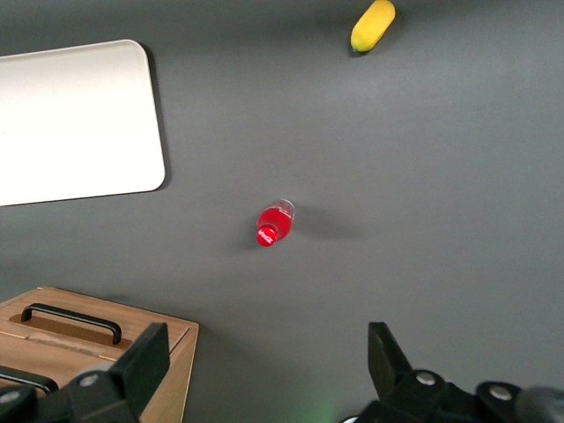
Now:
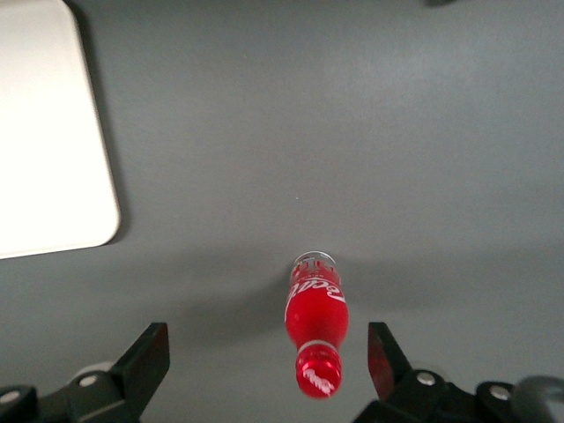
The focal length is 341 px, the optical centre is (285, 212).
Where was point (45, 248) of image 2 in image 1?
[119, 190]
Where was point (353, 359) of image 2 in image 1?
[303, 268]
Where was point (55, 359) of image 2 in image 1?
[120, 261]
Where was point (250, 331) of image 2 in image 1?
[241, 247]
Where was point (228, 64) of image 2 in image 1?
[234, 85]
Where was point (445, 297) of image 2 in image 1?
[360, 231]
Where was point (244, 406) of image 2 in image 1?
[235, 296]
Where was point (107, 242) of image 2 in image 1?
[156, 189]
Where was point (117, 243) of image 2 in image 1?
[162, 190]
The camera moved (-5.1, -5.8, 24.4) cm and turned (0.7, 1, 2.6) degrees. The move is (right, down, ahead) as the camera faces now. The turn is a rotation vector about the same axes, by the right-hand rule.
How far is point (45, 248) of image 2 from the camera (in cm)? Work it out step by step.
In image 1: (119, 190)
Lens distortion: small
Corrected for the turn = (119, 190) rotated by (-0.7, -1, -2.6) degrees = (111, 202)
Shift in x = 111 − 45 = 66 px
Pixels from centre = 111 − 285 = -174 px
Depth = (focal length × move right − pixels from centre × move ahead) ÷ shift = (341 × (-5.1) − (-174) × 24.4) ÷ 66 = (-1739.1 − (-4245.6)) ÷ 66 = 2506.5 ÷ 66 = 38.0 cm
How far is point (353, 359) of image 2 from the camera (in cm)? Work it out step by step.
In image 1: (303, 268)
Lens distortion: small
Corrected for the turn = (303, 268) rotated by (-0.7, -1, -2.6) degrees = (300, 271)
Shift in y = 271 − 359 = -88 px
Pixels from centre = 271 − 212 = 59 px
Depth = (focal length × move down − pixels from centre × move ahead) ÷ shift = (341 × (-5.8) − 59 × 24.4) ÷ (-88) = (-1977.8 − 1439.6) ÷ (-88) = -3417.4 ÷ (-88) = 38.8 cm
